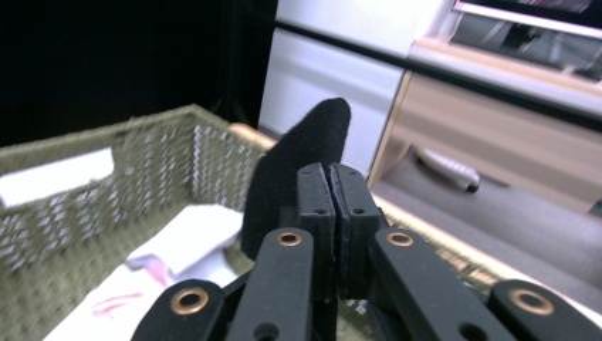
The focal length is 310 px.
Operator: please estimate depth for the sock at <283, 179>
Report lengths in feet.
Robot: approximately 0.4 feet
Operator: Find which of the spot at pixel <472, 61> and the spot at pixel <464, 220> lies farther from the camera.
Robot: the spot at pixel <464, 220>
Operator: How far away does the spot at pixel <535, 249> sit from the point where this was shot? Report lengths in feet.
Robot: approximately 4.9 feet
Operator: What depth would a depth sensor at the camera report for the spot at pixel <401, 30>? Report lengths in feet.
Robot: approximately 4.1 feet
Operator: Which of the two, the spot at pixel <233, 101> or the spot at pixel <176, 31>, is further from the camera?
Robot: the spot at pixel <233, 101>
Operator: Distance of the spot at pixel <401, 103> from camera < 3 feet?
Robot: no
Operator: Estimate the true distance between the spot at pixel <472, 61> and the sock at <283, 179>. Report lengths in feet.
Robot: approximately 4.0 feet
